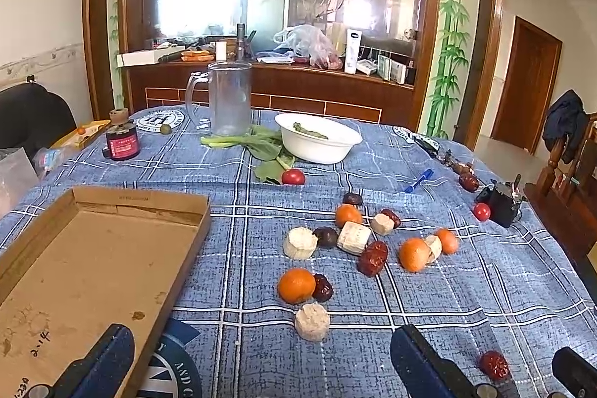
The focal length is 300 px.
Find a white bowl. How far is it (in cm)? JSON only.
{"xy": [309, 148], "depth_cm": 45.9}
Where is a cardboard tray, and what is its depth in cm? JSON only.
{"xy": [103, 257], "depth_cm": 29.8}
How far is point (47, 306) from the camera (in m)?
0.238
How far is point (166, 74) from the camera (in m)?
1.072
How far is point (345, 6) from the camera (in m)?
0.881
